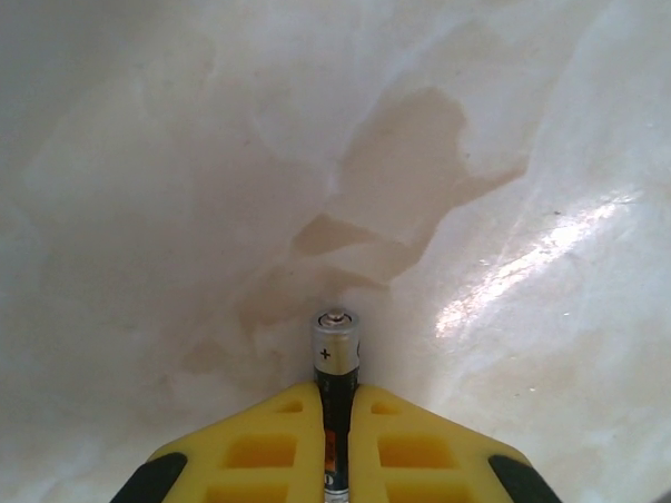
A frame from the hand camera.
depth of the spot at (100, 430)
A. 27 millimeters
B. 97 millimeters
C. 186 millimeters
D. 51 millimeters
B. 97 millimeters
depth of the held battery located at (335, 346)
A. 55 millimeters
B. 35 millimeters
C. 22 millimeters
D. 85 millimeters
D. 85 millimeters
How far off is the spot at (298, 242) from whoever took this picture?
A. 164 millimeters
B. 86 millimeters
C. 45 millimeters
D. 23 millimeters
B. 86 millimeters
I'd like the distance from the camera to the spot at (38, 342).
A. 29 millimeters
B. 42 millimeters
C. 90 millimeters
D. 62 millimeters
C. 90 millimeters
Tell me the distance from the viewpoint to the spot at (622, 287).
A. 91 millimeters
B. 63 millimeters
A. 91 millimeters
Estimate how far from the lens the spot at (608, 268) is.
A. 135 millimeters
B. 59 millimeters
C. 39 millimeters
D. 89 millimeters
D. 89 millimeters
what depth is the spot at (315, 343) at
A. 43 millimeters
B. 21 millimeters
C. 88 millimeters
C. 88 millimeters
